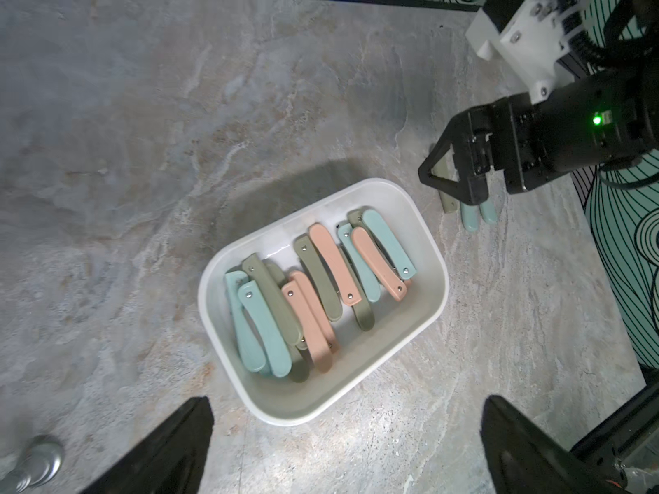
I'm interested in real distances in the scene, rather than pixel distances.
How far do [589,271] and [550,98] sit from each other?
0.433 m

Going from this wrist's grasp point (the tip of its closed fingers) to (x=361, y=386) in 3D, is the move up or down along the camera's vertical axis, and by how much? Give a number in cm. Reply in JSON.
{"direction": "down", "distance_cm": 10.3}

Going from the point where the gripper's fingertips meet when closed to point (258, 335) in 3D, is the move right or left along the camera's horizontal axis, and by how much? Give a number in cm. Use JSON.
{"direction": "left", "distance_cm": 7.7}

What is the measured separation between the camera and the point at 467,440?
0.347 m

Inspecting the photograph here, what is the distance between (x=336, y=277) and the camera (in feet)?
1.062

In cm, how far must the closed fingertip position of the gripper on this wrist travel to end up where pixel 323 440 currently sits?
25.5

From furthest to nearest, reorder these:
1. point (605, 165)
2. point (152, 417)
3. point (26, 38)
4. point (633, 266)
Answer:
point (633, 266), point (26, 38), point (152, 417), point (605, 165)

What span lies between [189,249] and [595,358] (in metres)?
0.633

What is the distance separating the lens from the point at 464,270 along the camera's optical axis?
0.396 meters

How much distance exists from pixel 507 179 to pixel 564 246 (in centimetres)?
38.0

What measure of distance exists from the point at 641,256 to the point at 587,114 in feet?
1.706

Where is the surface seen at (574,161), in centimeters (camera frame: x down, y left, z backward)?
(-5.9, -18.0, -19.4)

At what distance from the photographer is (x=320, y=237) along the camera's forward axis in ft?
1.075

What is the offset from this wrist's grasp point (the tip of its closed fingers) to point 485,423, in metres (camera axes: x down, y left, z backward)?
(0.003, -0.047, 0.006)

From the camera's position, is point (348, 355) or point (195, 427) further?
point (348, 355)

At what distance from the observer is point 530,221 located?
1.488 feet

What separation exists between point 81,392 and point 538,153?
42.9 cm

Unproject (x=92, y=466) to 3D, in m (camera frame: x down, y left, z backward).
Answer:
(0.178, 0.204, -0.247)

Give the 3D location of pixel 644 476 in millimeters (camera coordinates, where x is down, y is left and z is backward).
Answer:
(343, -506, -410)

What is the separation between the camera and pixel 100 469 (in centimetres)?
24.8

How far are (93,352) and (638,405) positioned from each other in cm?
78.8

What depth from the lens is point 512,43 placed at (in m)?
0.218

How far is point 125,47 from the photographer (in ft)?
1.061

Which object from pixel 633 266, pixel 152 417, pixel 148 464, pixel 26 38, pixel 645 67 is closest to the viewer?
pixel 148 464

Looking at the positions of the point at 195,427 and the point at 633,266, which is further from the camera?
the point at 633,266

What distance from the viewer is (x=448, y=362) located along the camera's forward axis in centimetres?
36.2

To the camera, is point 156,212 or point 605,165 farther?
point 156,212
